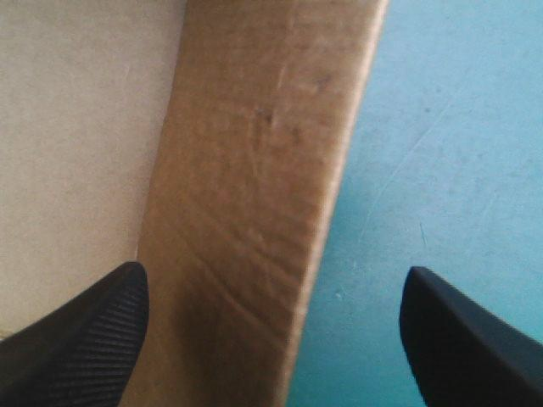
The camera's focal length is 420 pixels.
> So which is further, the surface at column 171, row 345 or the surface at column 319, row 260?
surface at column 171, row 345
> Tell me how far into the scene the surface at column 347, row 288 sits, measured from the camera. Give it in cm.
19.5
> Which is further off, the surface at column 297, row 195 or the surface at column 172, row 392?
surface at column 172, row 392
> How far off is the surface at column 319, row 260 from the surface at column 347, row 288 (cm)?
12.2
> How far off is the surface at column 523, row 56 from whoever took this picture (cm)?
18.1
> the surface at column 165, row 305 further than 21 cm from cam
No
